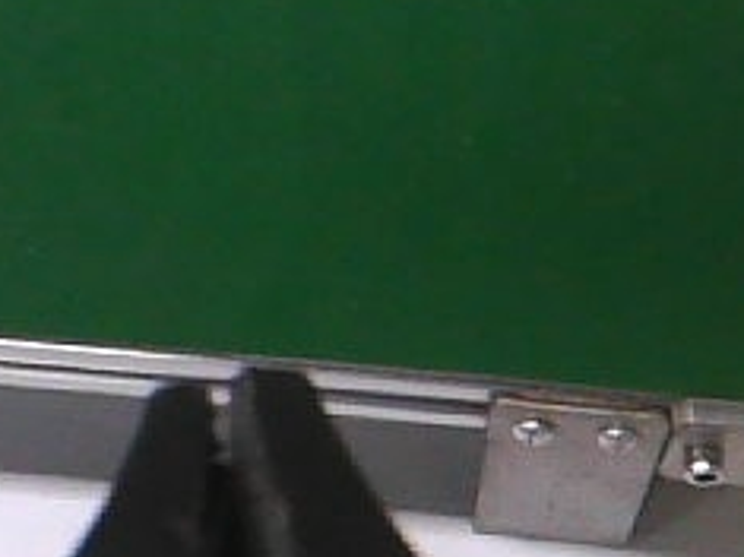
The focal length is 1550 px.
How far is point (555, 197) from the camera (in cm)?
31.7
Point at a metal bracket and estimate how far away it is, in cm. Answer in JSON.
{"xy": [571, 466], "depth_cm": 31.0}
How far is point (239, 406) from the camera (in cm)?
10.7
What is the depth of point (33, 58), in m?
0.346
